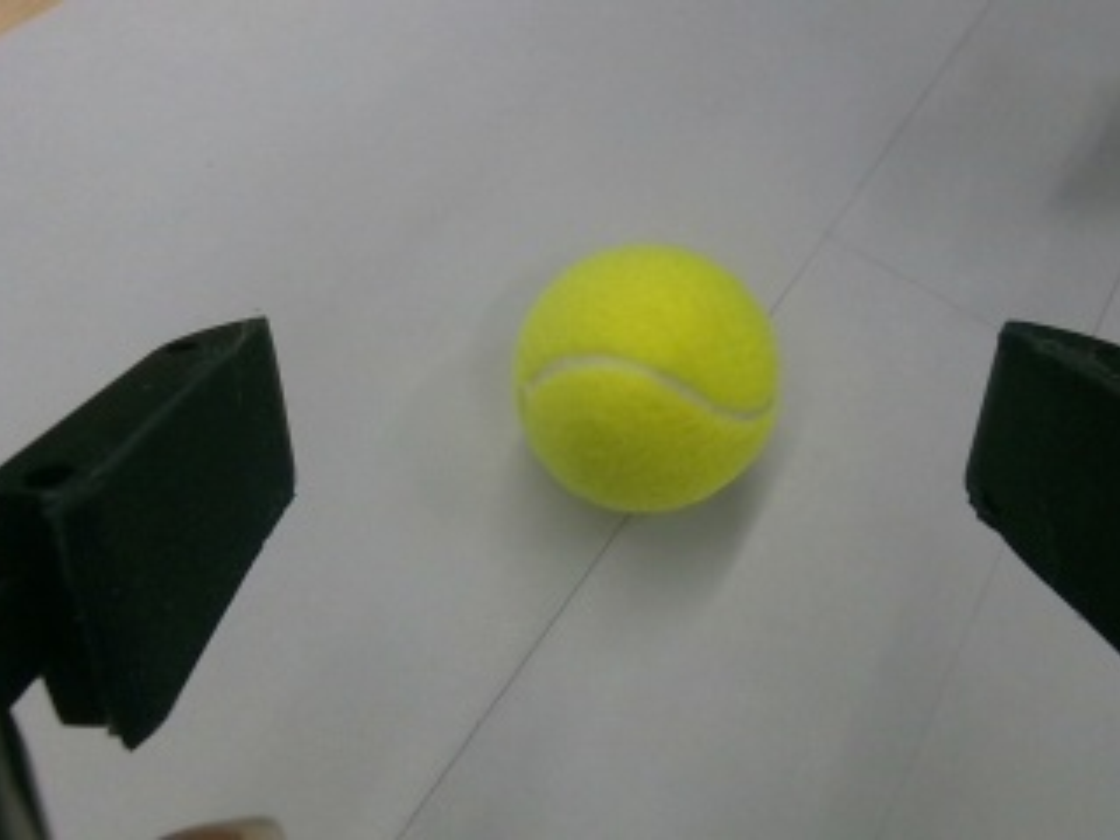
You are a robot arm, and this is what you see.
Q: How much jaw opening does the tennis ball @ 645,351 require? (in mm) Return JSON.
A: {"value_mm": 61}
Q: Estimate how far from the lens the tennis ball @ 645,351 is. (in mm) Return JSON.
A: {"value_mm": 162}
